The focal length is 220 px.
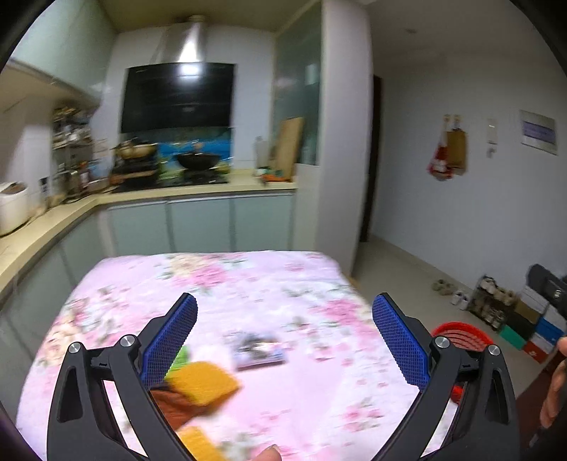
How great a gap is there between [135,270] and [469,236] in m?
2.217

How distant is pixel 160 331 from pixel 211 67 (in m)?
1.738

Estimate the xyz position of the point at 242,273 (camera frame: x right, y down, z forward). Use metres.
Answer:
(-0.096, 0.089, 0.495)

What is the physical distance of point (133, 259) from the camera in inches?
18.68

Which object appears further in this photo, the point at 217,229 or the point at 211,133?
the point at 211,133

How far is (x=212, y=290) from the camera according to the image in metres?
0.428

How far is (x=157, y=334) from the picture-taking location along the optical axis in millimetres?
68

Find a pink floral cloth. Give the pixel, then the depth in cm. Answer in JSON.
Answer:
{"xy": [269, 284], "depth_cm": 46.9}

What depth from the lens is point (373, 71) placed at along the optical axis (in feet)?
6.026

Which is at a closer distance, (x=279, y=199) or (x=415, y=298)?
(x=279, y=199)

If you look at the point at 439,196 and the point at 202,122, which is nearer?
the point at 202,122

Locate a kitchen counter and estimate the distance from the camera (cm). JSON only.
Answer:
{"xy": [198, 192], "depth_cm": 110.4}

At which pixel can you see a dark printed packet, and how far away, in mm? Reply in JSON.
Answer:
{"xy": [258, 351], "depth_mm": 275}

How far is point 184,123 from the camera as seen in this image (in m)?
1.287

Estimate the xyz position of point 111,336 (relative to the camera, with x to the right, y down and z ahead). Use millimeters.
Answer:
(-296, 174, 259)

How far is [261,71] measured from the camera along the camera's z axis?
141.8 centimetres

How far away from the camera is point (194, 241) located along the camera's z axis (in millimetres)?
1179

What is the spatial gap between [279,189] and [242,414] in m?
1.190

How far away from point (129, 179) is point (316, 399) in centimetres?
150.2

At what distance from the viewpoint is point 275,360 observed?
27.2 cm
